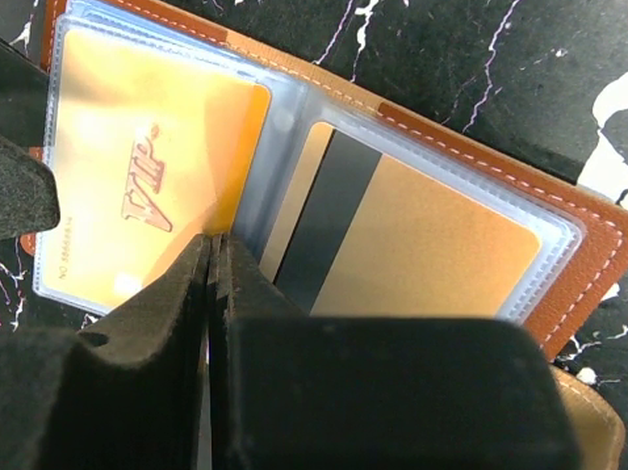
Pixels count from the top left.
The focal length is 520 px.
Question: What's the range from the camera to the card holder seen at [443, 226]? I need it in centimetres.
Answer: 11.4 cm.

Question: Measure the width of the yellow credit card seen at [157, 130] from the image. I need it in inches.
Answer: 2.2 in.

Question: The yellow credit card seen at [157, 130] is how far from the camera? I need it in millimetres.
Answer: 140 mm.

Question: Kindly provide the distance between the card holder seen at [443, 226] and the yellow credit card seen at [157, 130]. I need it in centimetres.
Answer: 7.6 cm.

